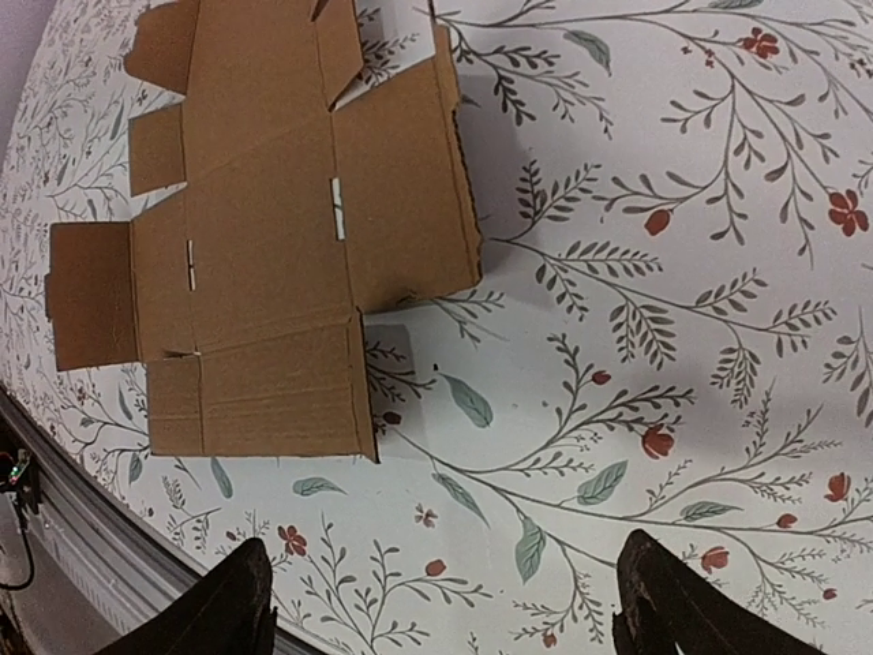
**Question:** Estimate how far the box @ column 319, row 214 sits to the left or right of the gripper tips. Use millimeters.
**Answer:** left by 55mm

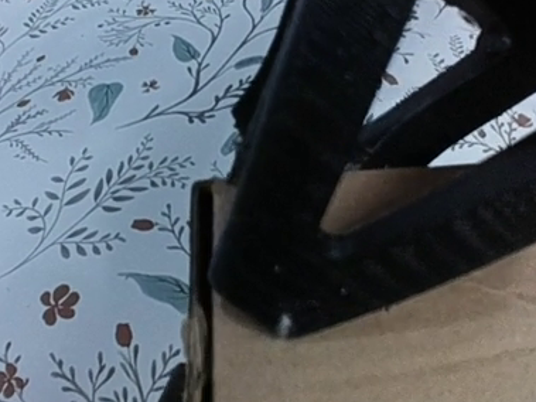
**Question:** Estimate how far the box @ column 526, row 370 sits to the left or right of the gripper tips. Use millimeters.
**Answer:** right by 44mm

